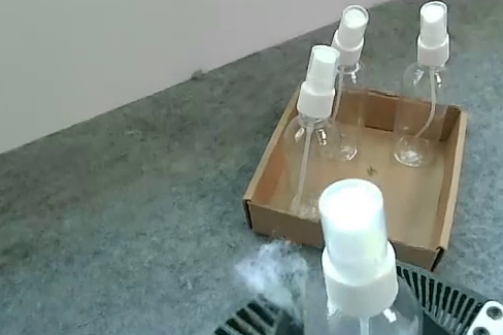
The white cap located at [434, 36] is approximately 2 centimeters in width.
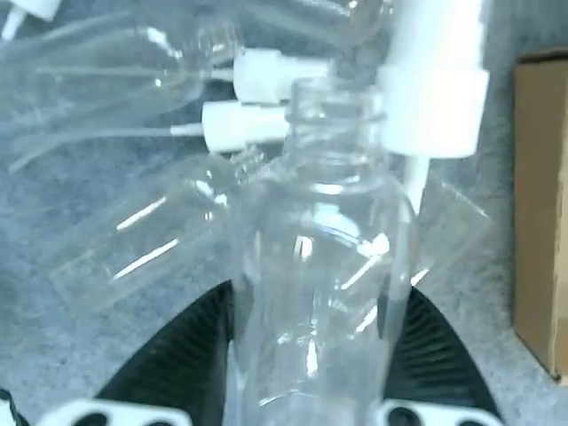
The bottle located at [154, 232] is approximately 5 centimeters in width.
